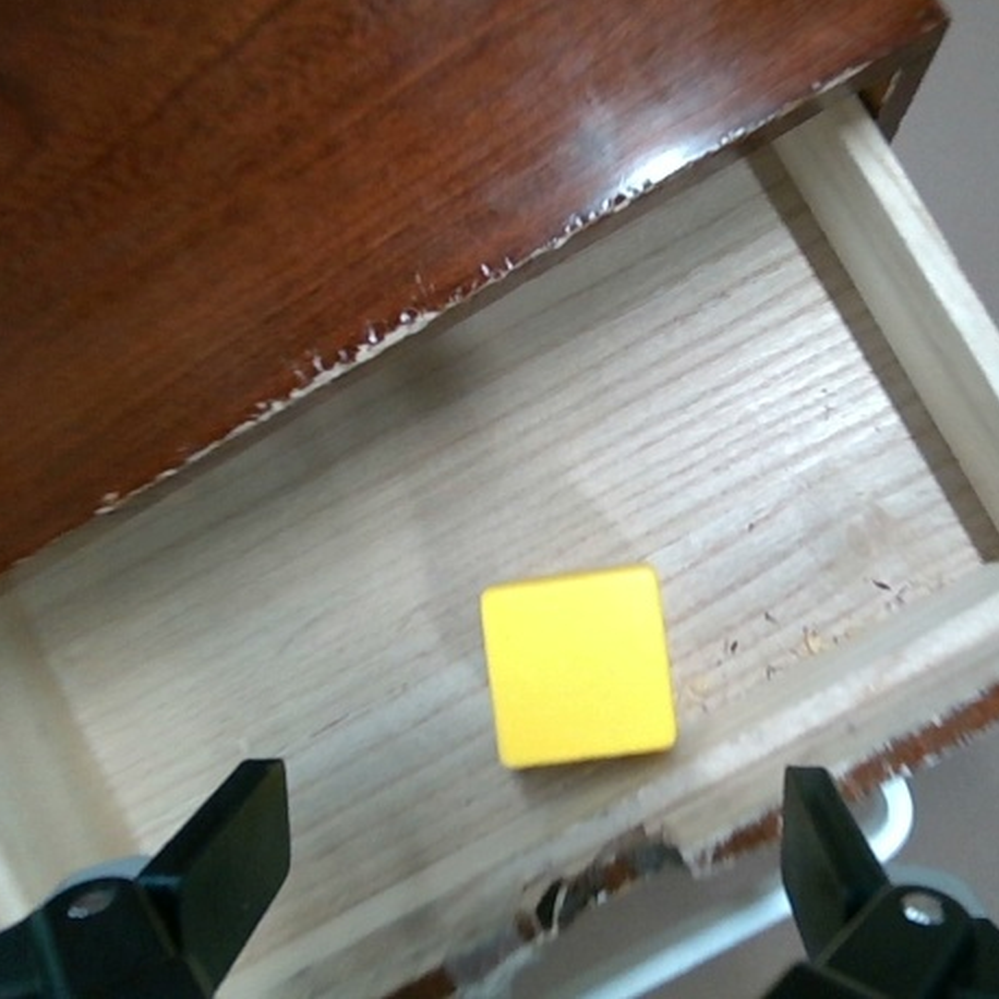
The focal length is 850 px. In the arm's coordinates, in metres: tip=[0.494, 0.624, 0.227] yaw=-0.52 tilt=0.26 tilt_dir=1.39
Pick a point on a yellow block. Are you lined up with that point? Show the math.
Yellow block: pixel (576, 640)
Where the gripper would land: (578, 731)
Offset right in the picture ≈ 0.000 m
Offset up in the picture ≈ 0.024 m
Picture right, in the arm's axes = (cos(yaw), sin(yaw)) = (cos(-0.52), sin(-0.52)) = (0.868, -0.497)
Picture up, in the arm's axes = (-sin(yaw), cos(yaw)) = (0.497, 0.868)
Move = offset right * picture right + offset up * picture up = 0.000 * (0.868, -0.497) + 0.024 * (0.497, 0.868) = (0.012, 0.021) m
Goal = tip + move = (0.494, 0.624) + (0.012, 0.021) = (0.506, 0.645) m
Distance to move = sqrt(0.012^2 + 0.021^2) = 0.024 m
Lined up (within 0.02 m)? 0.024 >= 0.02, so no
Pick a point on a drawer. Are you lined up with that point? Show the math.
Drawer: pixel (760, 393)
Where the gripper would land: (578, 731)
Offset right in the picture ≈ 0.056 m
Offset up in the picture ≈ 0.101 m
Picture right, in the arm's axes = (cos(yaw), sin(yaw)) = (cos(-0.52), sin(-0.52)) = (0.868, -0.497)
Picture up, in the arm's axes = (-sin(yaw), cos(yaw)) = (0.497, 0.868)
Move = offset right * picture right + offset up * picture up = 0.056 * (0.868, -0.497) + 0.101 * (0.497, 0.868) = (0.099, 0.060) m
Goal = tip + move = (0.494, 0.624) + (0.099, 0.060) = (0.593, 0.684) m
Distance to move = sqrt(0.099^2 + 0.060^2) = 0.116 m
Lined up (within 0.02 m)? 0.116 >= 0.02, so no
